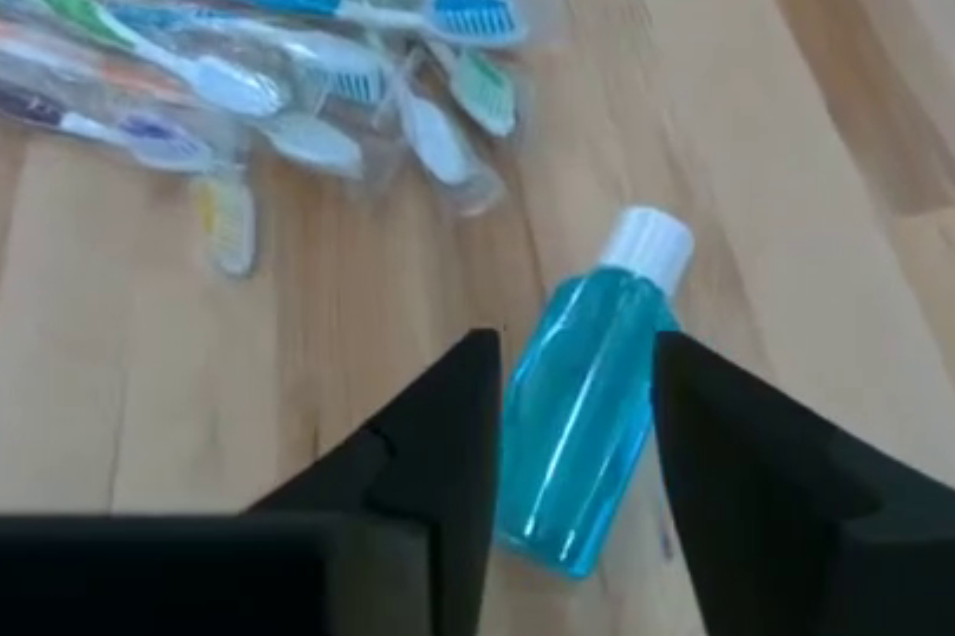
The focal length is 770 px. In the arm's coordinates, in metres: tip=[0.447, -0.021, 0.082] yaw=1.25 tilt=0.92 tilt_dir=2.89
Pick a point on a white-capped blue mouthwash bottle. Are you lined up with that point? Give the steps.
White-capped blue mouthwash bottle: at (575, 431)
Spot straight below the gripper: (582, 479)
Gap right in the picture ~ -0.001 m
Gap up in the picture ~ 0.010 m
Picture right, in the arm's axes = (cos(yaw), sin(yaw)) = (cos(1.25), sin(1.25)) = (0.315, 0.949)
Picture up, in the arm's axes = (-sin(yaw), cos(yaw)) = (-0.949, 0.315)
Move = gap right * picture right + gap up * picture up = -0.001 * (0.315, 0.949) + 0.010 * (-0.949, 0.315) = (-0.010, 0.002) m
Goal = tip + move = (0.447, -0.021) + (-0.010, 0.002) = (0.437, -0.019) m
Length of the move = sqrt((-0.010)**2 + 0.002**2) = 0.010 m
Lined up (within 0.02 m)? 0.010 < 0.02, so yes
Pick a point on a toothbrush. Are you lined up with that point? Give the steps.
Toothbrush: at (228, 86)
Spot straight below the gripper: (582, 479)
Gap right in the picture ~ -0.099 m
Gap up in the picture ~ 0.115 m
Picture right, in the arm's axes = (cos(yaw), sin(yaw)) = (cos(1.25), sin(1.25)) = (0.315, 0.949)
Picture up, in the arm's axes = (-sin(yaw), cos(yaw)) = (-0.949, 0.315)
Move = gap right * picture right + gap up * picture up = -0.099 * (0.315, 0.949) + 0.115 * (-0.949, 0.315) = (-0.140, -0.058) m
Goal = tip + move = (0.447, -0.021) + (-0.140, -0.058) = (0.307, -0.079) m
Length of the move = sqrt((-0.140)**2 + (-0.058)**2) = 0.152 m
Lined up (within 0.02 m)? 0.152 >= 0.02, so no
